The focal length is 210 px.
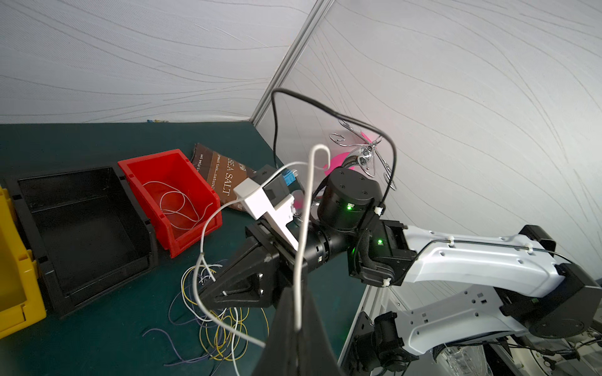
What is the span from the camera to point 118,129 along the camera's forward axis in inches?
19.47

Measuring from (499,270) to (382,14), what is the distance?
65.0 centimetres

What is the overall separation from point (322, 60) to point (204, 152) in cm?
48.6

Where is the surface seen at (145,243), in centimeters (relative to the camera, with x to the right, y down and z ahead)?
(-24.8, 9.4, 34.4)

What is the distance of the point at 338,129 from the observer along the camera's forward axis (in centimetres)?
74.1

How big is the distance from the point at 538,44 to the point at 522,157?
23.7 centimetres

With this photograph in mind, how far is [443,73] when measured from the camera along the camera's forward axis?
0.56 meters

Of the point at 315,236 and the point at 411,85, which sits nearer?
the point at 315,236

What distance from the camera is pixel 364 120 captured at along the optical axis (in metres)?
0.69

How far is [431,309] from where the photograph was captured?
0.41m

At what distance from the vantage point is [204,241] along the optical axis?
455 mm

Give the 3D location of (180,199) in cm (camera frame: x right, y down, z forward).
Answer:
(-26.2, 3.7, 47.3)

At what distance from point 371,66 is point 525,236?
0.55m

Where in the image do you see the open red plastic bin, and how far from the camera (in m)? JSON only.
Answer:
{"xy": [172, 201], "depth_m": 0.459}

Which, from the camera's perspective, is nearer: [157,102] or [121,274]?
[121,274]

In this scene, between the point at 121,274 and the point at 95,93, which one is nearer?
the point at 121,274

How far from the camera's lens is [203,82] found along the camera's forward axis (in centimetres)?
61.8

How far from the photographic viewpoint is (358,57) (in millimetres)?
662
